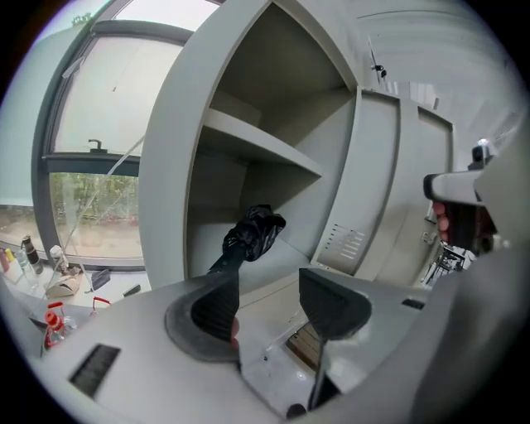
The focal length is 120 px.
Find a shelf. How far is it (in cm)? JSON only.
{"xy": [257, 146], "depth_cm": 15.6}
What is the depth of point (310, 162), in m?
0.230
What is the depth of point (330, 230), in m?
0.247
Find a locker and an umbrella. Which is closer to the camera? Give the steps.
Locker: at (170, 165), depth ≈ 6.2 cm
Umbrella: at (255, 232), depth ≈ 22.0 cm
Compare the depths: 6.2 < 22.0
Closer to the camera: locker
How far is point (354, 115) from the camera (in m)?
0.184
